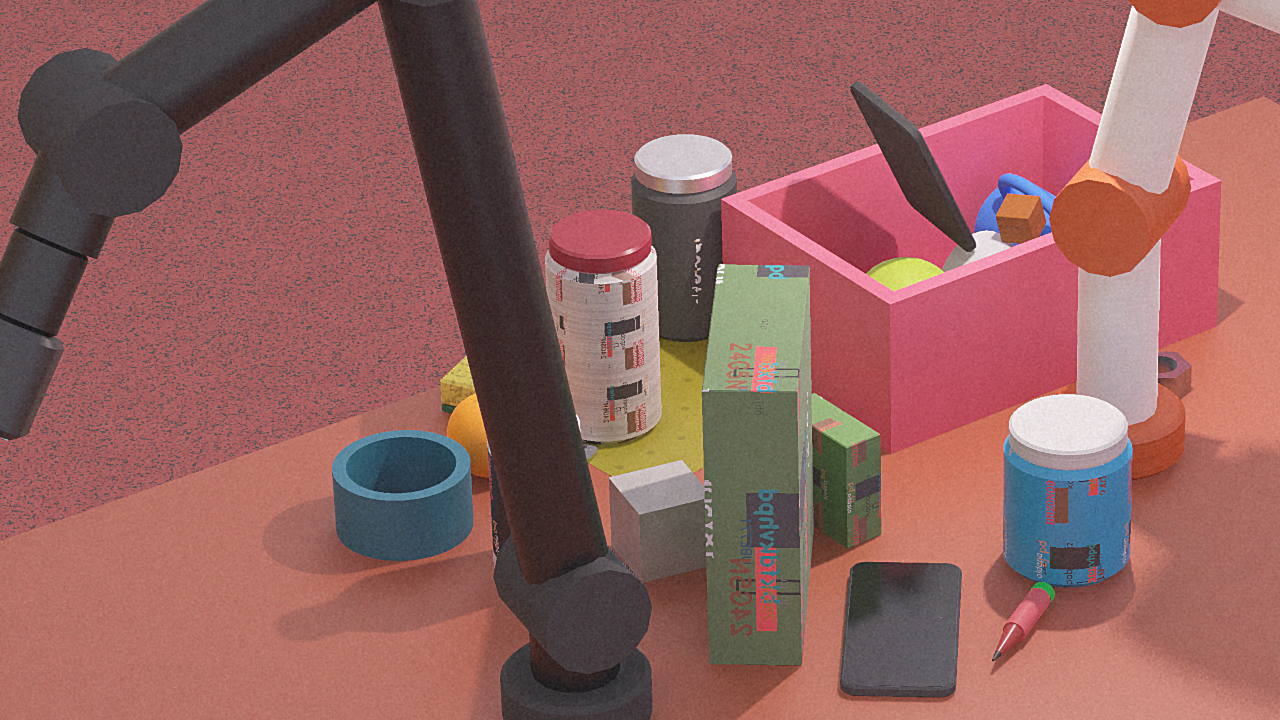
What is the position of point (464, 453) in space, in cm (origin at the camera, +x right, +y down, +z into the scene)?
(-12.1, 6.4, 344.9)

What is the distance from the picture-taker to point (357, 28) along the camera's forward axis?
564.9 centimetres

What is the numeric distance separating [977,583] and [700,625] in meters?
0.192

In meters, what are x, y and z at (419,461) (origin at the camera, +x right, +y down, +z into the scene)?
(-0.153, 0.070, 3.479)

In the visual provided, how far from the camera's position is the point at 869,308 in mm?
3489

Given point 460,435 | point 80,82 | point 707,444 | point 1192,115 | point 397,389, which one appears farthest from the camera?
point 1192,115

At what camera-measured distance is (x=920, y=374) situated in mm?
3510

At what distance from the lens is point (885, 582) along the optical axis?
3362 millimetres

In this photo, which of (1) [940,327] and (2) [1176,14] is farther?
(1) [940,327]

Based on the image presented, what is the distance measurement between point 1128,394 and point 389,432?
51.2 centimetres

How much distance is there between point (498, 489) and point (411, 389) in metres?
1.577

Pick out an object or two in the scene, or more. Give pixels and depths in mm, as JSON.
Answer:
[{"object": "phone", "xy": [901, 630], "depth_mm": 3309}]

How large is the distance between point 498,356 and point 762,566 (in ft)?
0.931

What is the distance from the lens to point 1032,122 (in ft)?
12.285

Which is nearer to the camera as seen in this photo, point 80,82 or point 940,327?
point 80,82

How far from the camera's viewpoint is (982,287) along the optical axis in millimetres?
3512

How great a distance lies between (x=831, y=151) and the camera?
17.547 ft

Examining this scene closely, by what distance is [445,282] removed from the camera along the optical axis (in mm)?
5119
